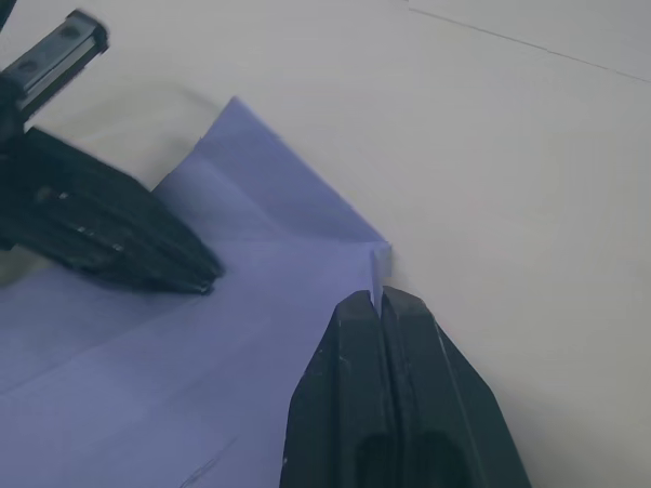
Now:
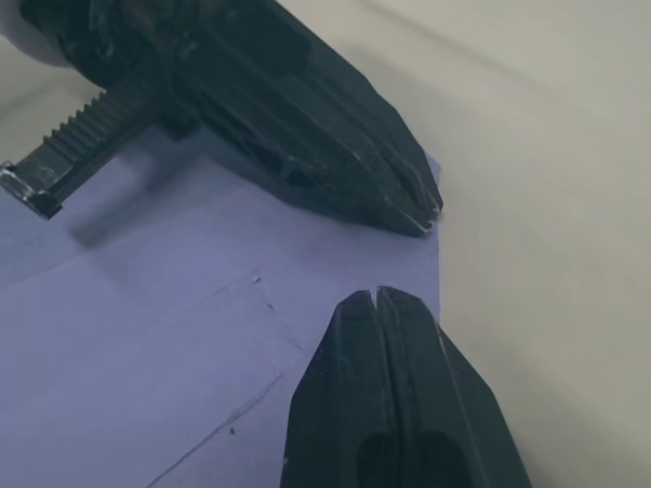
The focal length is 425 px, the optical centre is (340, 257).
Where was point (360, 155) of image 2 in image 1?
moved
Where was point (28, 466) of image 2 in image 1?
out of view
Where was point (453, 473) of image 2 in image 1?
on the gripper
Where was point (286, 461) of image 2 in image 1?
on the gripper
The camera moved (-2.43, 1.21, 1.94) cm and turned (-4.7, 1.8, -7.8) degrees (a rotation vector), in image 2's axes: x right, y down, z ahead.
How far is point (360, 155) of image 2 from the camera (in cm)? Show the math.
In image 1: it moved, so can't triangulate
Estimated depth ~ 9.8 cm
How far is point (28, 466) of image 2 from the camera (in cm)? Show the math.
In image 1: out of view, so can't triangulate
Estimated depth ~ 8.1 cm
